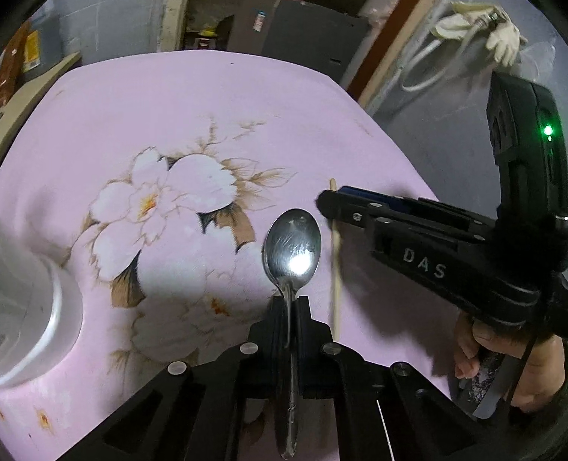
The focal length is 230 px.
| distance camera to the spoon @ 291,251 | 0.131 m |
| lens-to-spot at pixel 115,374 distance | 0.072 m |
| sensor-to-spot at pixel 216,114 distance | 0.182 m |
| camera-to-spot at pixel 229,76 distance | 0.227 m |
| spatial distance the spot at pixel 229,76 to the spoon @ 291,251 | 0.230 m |
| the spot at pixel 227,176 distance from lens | 0.151 m |
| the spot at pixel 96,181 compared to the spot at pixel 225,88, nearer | the spot at pixel 96,181 |
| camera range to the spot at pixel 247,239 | 0.134 m |
